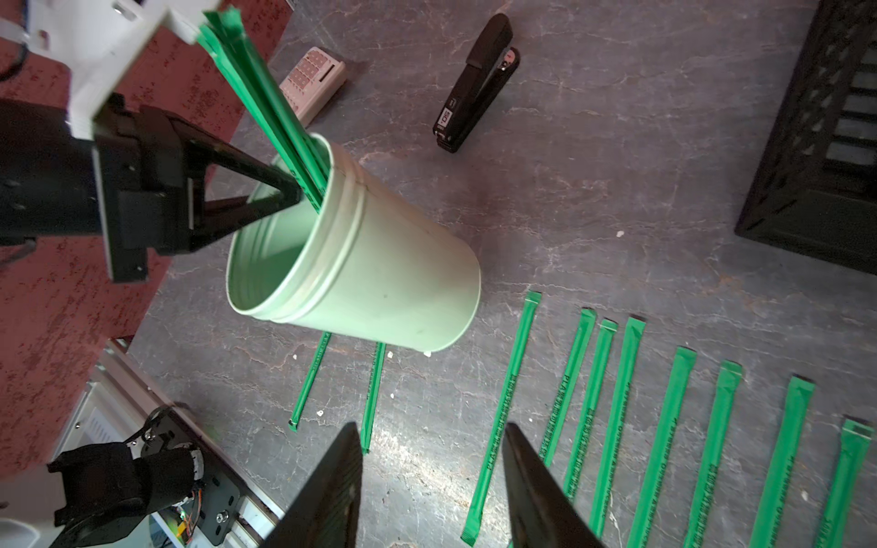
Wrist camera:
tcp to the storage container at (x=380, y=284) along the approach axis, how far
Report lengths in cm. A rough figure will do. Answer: 9
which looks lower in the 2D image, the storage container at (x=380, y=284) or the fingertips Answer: the fingertips
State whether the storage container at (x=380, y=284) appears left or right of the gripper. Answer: left
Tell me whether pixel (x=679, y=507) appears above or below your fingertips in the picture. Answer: below
